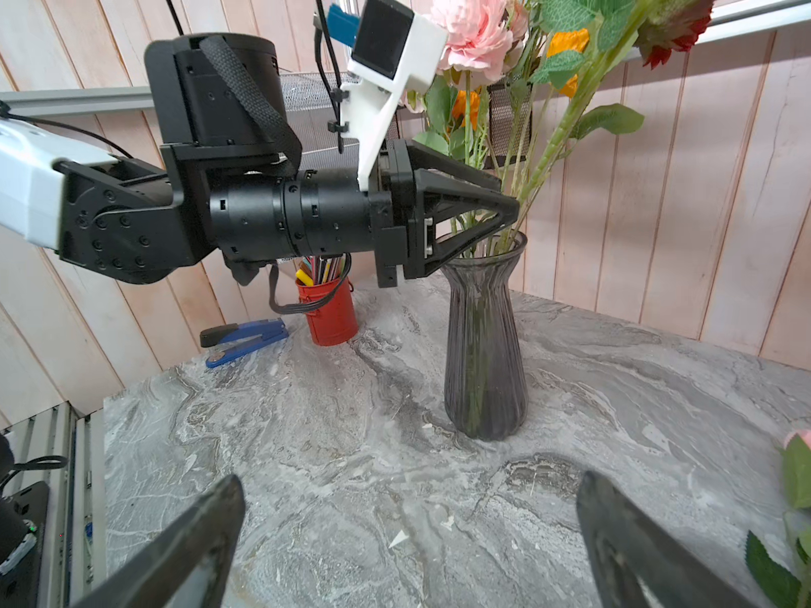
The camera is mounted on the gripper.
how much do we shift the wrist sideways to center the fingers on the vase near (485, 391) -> 78 millimeters right.
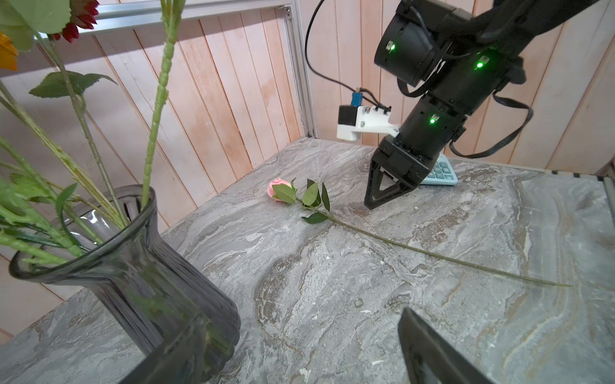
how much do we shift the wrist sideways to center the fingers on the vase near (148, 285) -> 130 millimeters left.
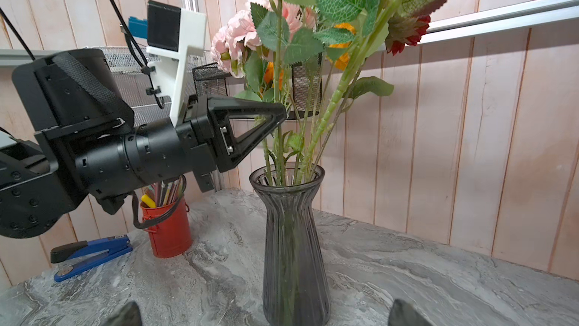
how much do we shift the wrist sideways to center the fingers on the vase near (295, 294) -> 36 millimeters right.
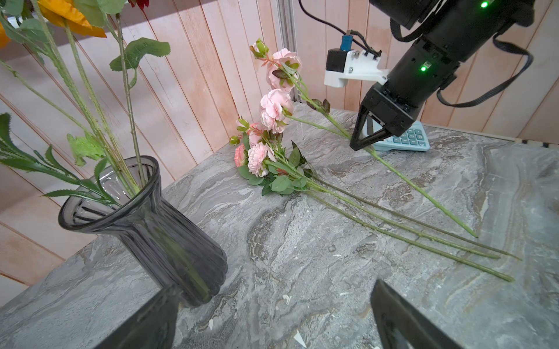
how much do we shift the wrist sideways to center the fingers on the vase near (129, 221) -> 136 millimeters left.
